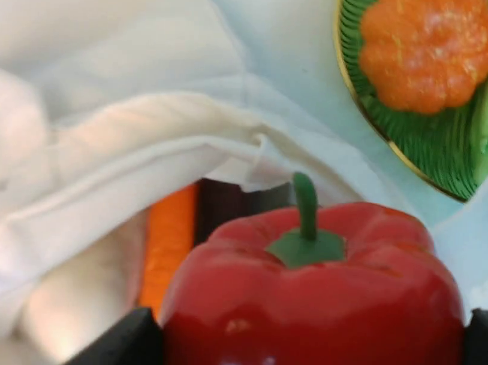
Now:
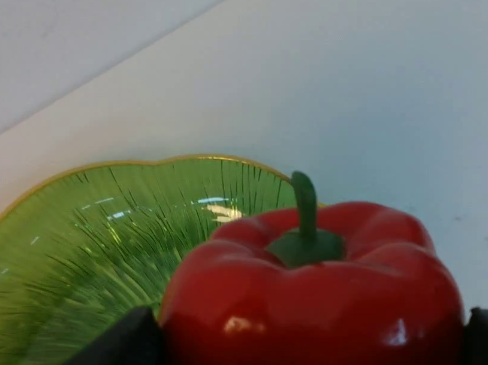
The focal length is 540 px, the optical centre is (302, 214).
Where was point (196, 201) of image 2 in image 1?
out of view
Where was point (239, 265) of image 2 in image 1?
on the gripper
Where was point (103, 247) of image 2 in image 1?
out of view
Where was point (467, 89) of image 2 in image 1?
out of view
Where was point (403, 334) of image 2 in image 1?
moved
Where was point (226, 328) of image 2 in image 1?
moved
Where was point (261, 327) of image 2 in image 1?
moved
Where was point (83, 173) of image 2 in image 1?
out of view
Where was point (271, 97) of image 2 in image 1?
out of view
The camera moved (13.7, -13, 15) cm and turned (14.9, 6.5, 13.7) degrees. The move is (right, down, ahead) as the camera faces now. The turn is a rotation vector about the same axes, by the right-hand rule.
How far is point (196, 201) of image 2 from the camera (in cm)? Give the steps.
In image 1: out of view, so can't triangulate
Estimated depth ≈ 29.9 cm
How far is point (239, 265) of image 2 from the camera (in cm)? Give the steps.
In image 1: it moves with the camera, so can't triangulate
Estimated depth ≈ 10.4 cm
